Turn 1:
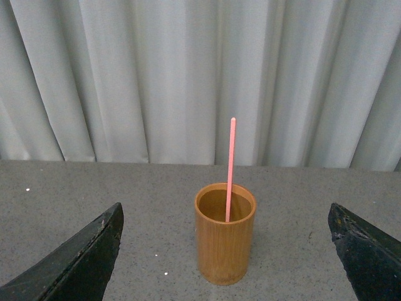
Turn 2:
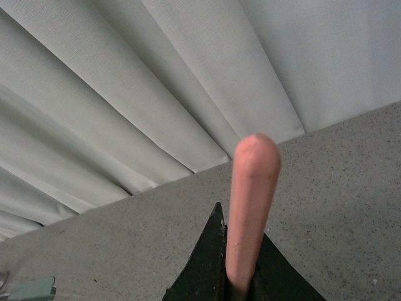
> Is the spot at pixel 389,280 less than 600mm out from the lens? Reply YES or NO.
YES
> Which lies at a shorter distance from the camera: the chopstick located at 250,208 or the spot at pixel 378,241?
The chopstick located at 250,208 is closer to the camera.
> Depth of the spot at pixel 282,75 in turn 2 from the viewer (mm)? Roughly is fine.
Depth: 352mm.
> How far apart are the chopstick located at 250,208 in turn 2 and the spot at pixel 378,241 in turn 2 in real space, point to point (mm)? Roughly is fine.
Somewhere around 302mm.
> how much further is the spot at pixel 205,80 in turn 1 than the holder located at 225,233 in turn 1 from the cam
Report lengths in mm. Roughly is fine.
Around 225mm deeper.
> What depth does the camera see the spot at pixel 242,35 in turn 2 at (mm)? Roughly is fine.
Around 280mm.
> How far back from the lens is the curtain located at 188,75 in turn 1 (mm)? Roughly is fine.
521mm from the camera.
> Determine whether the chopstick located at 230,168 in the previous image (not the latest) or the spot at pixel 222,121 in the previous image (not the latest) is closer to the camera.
The chopstick located at 230,168 in the previous image (not the latest).
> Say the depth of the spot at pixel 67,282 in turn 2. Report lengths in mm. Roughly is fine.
The spot at pixel 67,282 in turn 2 sits about 539mm away.
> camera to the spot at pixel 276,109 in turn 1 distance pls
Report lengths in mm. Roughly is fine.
Looks like 622mm.
